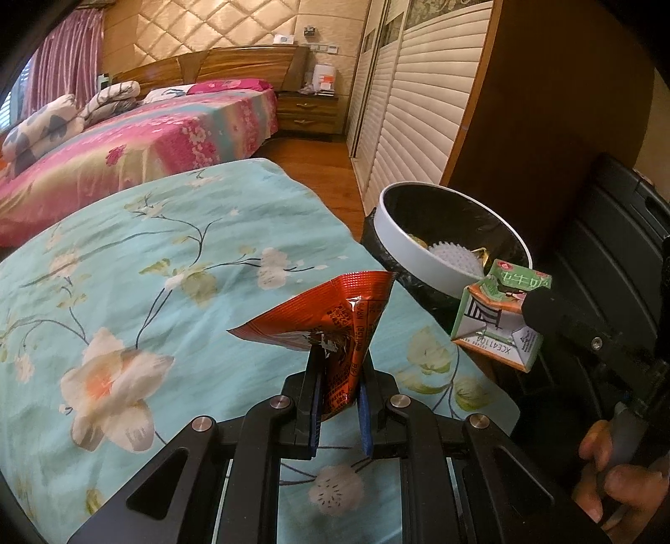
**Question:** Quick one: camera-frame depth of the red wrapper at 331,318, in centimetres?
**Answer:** about 9.0 cm

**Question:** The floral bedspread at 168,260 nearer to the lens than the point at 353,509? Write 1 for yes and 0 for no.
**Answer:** 0

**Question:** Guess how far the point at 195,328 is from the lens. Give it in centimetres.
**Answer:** about 17.3 cm

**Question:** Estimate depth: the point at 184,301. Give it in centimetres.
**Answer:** about 18.4 cm

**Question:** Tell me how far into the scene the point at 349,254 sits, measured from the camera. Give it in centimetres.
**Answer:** about 25.5 cm

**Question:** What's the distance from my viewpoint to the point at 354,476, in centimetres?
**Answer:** about 13.4 cm

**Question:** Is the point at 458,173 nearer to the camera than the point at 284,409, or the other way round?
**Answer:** the point at 284,409

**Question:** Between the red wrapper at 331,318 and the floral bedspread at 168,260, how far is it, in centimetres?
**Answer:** about 19.9 cm

